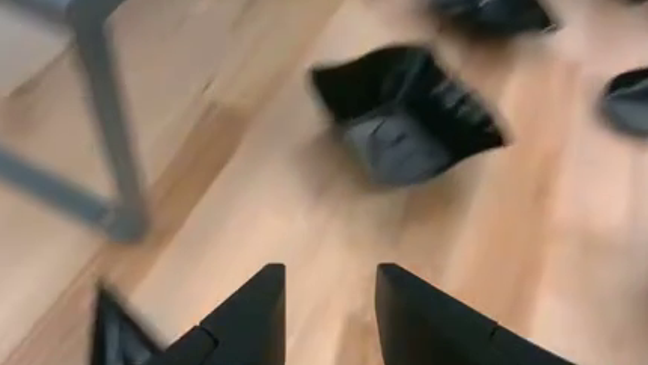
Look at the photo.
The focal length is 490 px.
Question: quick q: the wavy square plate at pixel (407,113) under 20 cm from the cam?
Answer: No.

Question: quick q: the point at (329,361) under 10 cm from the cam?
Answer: No.

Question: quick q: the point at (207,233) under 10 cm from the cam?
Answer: No.

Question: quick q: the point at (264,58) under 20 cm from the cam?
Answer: No.

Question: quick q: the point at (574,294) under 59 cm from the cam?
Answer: Yes.

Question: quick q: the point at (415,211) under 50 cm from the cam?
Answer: Yes.

